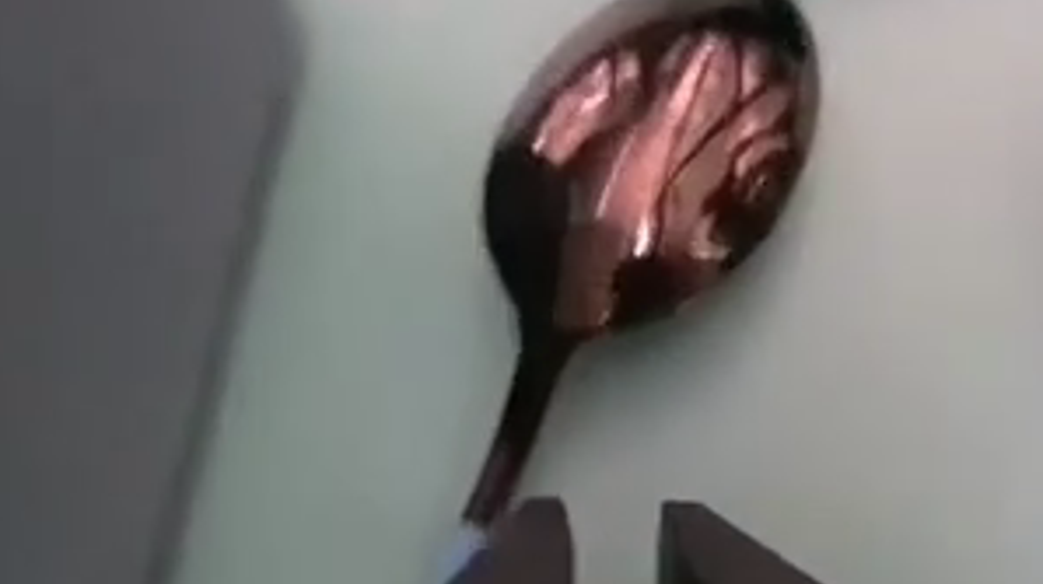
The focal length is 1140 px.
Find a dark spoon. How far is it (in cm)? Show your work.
Pixel: (631, 166)
Opposite edges: (500, 137), (676, 307)
Size in the image = sqrt((676 - 500)^2 + (307 - 137)^2) = 245 px
Physical size: about 2.8 cm
Distance = focal length * physical size / size in the image = 1140 * 2.8 / 245 = 13.0 cm
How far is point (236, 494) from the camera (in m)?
0.142
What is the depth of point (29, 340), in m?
0.087
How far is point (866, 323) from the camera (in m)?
0.130
